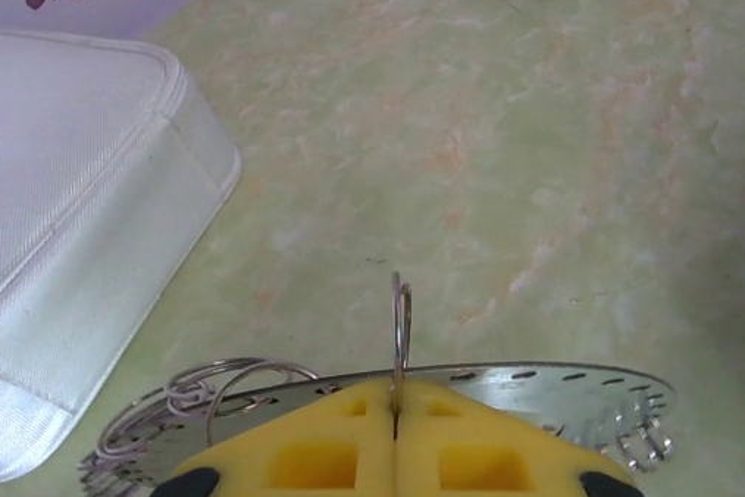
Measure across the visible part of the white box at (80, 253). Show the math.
Actual size: about 24.5 cm
Endpoints: (80, 37), (80, 416)
Size in the image = 416 - 37 = 379 px
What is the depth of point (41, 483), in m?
0.302
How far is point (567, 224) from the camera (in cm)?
33.0
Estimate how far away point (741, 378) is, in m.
0.261
